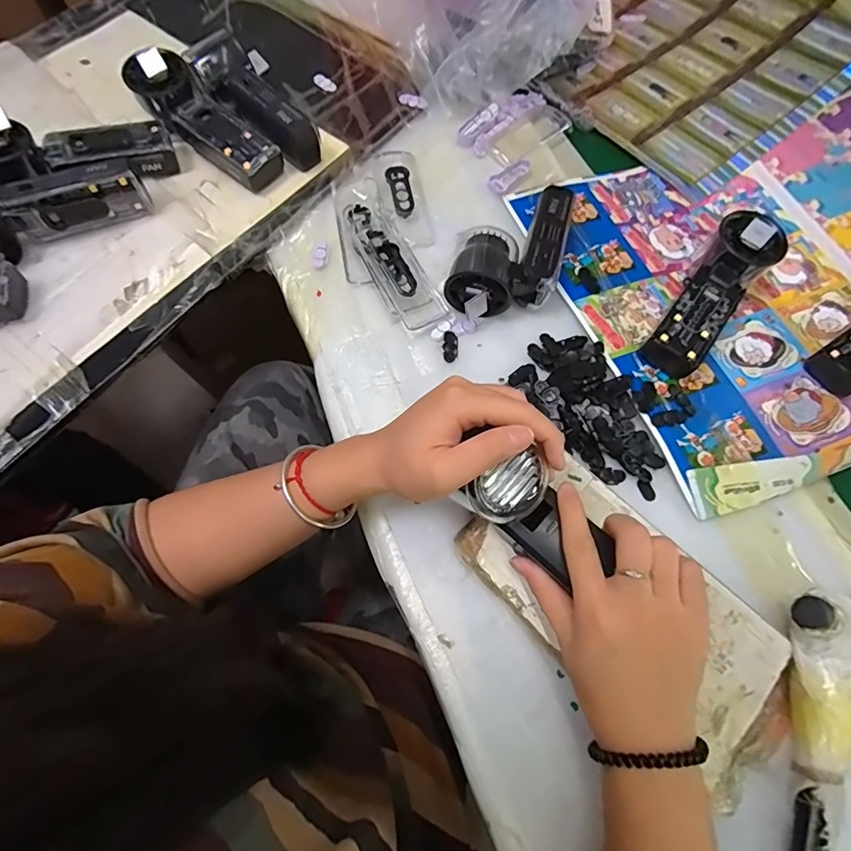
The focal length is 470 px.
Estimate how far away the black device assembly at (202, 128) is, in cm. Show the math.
Endpoints: (132, 54), (270, 183)
Physical size ≈ 18.0 cm
Apparent size = √((270 − 132)² + (183 − 54)²) = 189 px
Distance from the camera = focal length × physical size / apparent size = 470 × 18.0 / 189 = 44.8 cm
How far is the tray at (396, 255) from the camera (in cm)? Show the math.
Endpoints: (342, 184), (427, 329)
Physical size ≈ 15.2 cm
Apparent size = √((427 − 342)² + (329 − 184)²) = 168 px
Distance from the camera = focal length × physical size / apparent size = 470 × 15.2 / 168 = 42.5 cm
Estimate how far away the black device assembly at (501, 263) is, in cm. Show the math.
Endpoints: (443, 295), (570, 218)
Physical size ≈ 13.1 cm
Apparent size = √((570 − 443)² + (295 − 218)²) = 149 px
Distance from the camera = focal length × physical size / apparent size = 470 × 13.1 / 149 = 41.3 cm
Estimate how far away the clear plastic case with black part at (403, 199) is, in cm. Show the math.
Endpoints: (390, 151), (416, 248)
Physical size ≈ 9.6 cm
Apparent size = √((416 − 390)² + (248 − 151)²) = 100 px
Distance from the camera = focal length × physical size / apparent size = 470 × 9.6 / 100 = 45.1 cm
